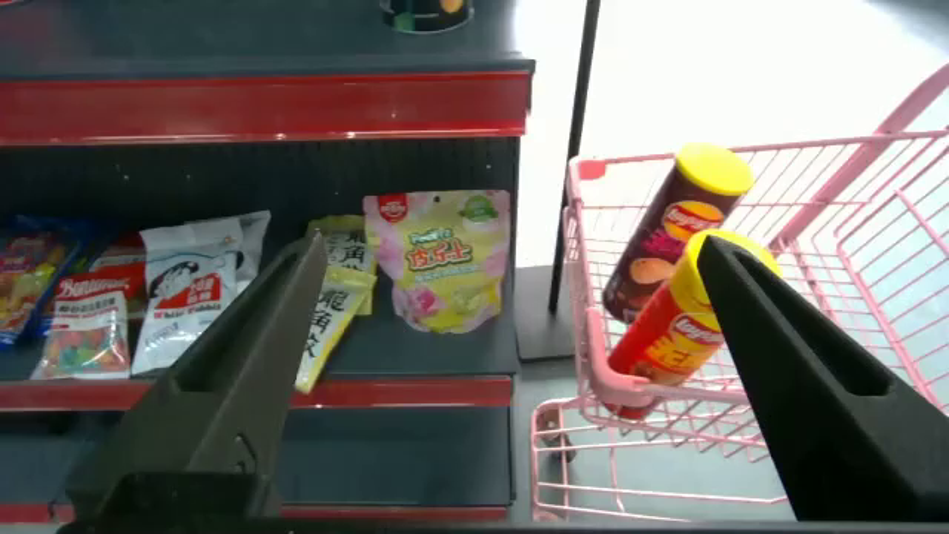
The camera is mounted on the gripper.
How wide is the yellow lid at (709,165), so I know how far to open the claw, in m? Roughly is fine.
0.06 m
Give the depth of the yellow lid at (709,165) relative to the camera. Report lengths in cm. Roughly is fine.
42 cm
